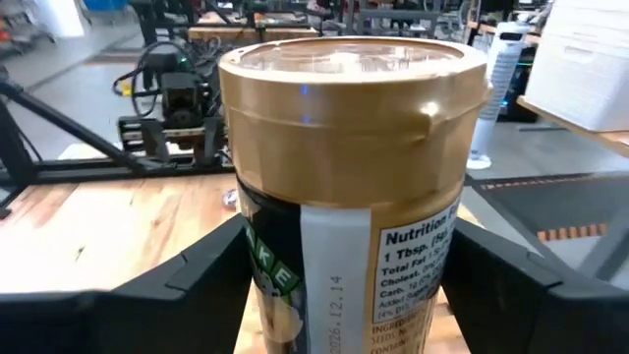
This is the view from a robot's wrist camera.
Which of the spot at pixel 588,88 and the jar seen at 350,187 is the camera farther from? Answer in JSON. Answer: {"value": "spot at pixel 588,88"}
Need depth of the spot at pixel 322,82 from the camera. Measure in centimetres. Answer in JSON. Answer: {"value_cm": 5.3}
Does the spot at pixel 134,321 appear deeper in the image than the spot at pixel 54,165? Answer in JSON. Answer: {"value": false}
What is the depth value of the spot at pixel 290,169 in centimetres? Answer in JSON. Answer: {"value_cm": 6.1}
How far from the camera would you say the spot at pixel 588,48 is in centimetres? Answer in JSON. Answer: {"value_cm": 84.1}
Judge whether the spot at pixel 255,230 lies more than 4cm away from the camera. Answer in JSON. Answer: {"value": true}
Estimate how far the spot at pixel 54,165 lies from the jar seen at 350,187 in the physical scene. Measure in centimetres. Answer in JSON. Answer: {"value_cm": 85.0}
